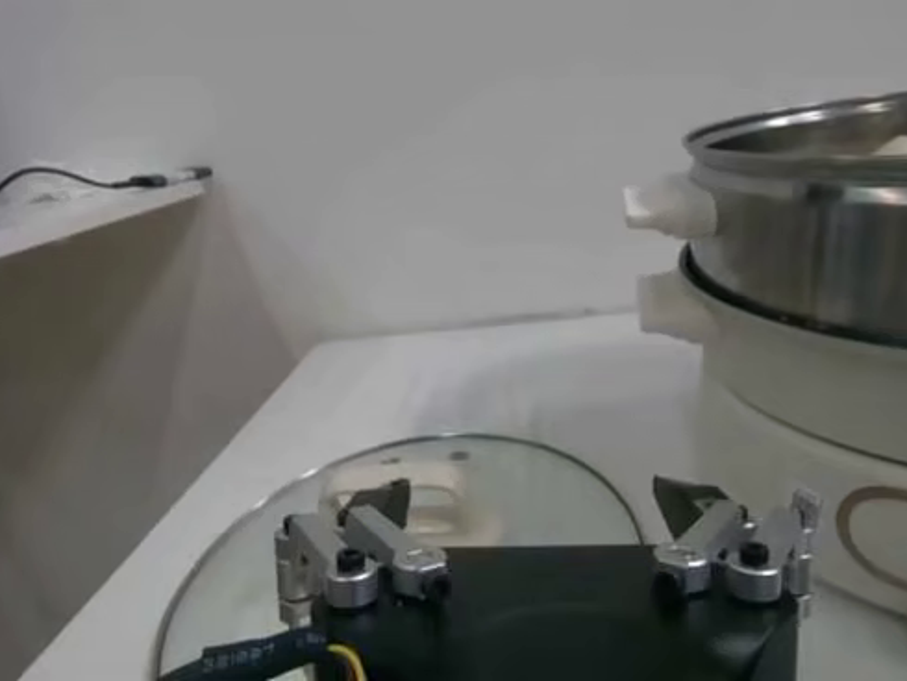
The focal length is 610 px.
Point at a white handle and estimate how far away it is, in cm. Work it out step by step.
Location: (670, 210)
Edges: (624, 207), (715, 207)
Size in pixels = 715 - 624 = 91 px
True size ≈ 4.7 cm
Depth = focal length · true size / size in pixels = 610 · 4.7 / 91 = 31.5 cm
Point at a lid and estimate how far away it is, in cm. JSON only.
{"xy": [502, 491], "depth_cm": 41.9}
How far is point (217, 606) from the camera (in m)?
0.353
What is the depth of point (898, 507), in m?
0.261
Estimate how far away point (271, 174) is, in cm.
67.5
